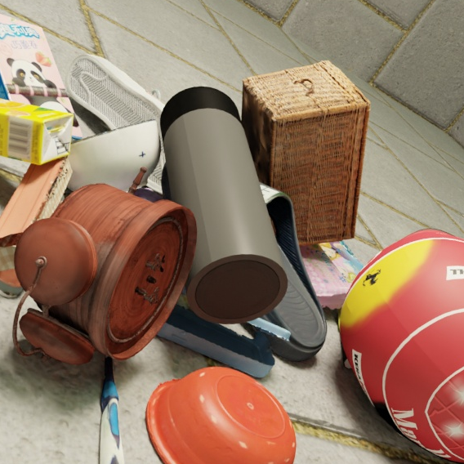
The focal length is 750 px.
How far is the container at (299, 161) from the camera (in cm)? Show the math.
Opposite edges: (308, 64), (308, 244)
Physical size across the line of sight ~ 20.8 cm
Apparent size = 244 - 64 = 180 px
Distance from the camera = focal length * physical size / apparent size = 750 * 20.8 / 180 = 86.7 cm
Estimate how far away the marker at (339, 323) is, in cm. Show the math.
Opposite edges: (339, 312), (347, 368)
Physical size across the line of sight ~ 6.6 cm
Apparent size = sqrt((347 - 339)**2 + (368 - 312)**2) = 57 px
Distance from the camera = focal length * physical size / apparent size = 750 * 6.6 / 57 = 86.8 cm
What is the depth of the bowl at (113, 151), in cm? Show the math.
Opposite edges: (71, 172), (160, 150)
Physical size across the line of sight ~ 9.3 cm
Apparent size = sqrt((160 - 71)**2 + (172 - 150)**2) = 92 px
Distance from the camera = focal length * physical size / apparent size = 750 * 9.3 / 92 = 75.8 cm
